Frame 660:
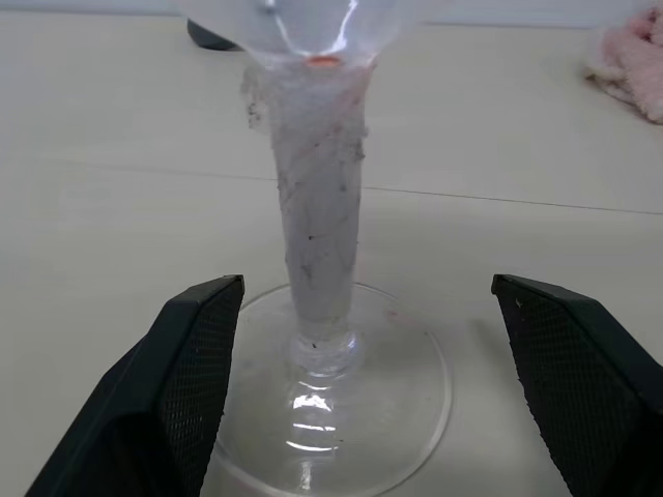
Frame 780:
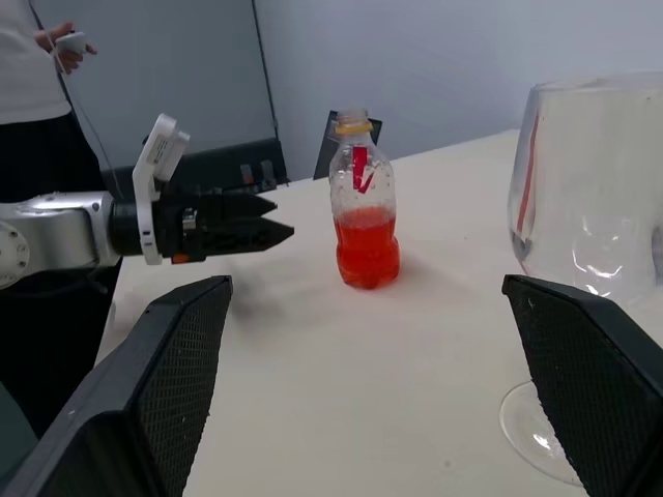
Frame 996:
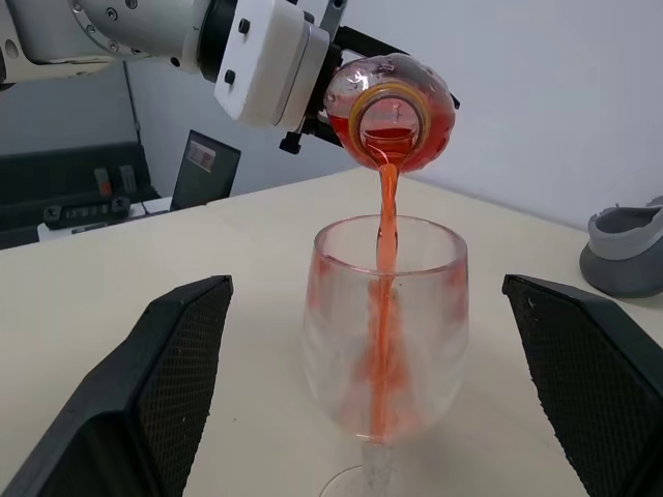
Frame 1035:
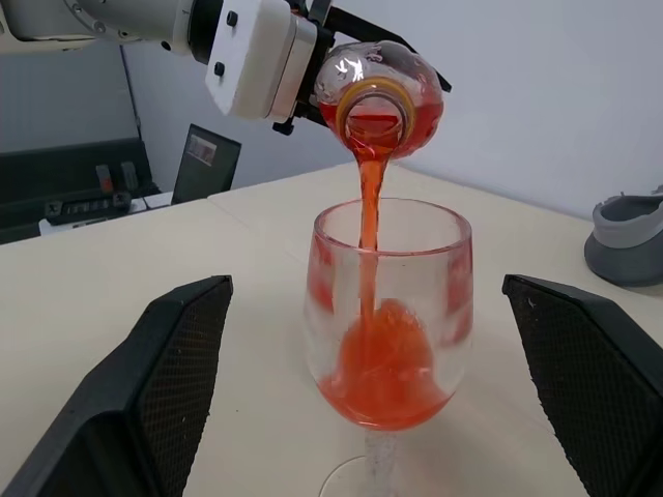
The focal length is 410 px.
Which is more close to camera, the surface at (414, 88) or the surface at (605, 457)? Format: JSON {"value": "surface at (605, 457)"}
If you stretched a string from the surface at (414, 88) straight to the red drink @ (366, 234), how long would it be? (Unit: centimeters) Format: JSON {"value_cm": 6.1}
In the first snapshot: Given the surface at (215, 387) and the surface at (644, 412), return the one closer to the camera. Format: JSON {"value": "surface at (644, 412)"}
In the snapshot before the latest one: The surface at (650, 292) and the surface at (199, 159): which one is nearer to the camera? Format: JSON {"value": "surface at (650, 292)"}
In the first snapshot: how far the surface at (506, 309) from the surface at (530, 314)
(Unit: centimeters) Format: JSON {"value_cm": 1.0}
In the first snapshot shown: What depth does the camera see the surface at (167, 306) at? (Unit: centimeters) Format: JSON {"value_cm": 7.4}
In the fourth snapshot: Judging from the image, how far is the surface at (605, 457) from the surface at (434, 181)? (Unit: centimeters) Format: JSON {"value_cm": 77.0}
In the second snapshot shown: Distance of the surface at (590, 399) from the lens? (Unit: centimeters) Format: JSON {"value_cm": 7.0}
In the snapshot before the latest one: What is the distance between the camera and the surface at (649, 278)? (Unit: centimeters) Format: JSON {"value_cm": 40.3}
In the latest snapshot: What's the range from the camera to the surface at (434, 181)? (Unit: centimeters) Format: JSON {"value_cm": 79.8}
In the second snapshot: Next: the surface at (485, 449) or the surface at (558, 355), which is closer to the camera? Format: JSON {"value": "surface at (558, 355)"}
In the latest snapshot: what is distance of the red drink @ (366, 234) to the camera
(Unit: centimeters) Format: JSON {"value_cm": 17.3}
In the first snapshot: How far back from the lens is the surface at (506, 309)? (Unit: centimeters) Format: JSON {"value_cm": 9.4}
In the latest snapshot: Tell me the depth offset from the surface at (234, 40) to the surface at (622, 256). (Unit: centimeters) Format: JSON {"value_cm": 26.1}
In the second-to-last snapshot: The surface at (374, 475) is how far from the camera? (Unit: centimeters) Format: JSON {"value_cm": 19.6}
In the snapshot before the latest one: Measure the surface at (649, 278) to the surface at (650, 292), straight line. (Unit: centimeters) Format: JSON {"value_cm": 1.6}
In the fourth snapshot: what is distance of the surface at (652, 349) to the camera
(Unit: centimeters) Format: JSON {"value_cm": 6.3}
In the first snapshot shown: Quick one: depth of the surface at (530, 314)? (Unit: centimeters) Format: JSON {"value_cm": 8.4}
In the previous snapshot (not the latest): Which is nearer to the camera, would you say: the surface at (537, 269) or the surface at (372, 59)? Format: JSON {"value": "surface at (372, 59)"}
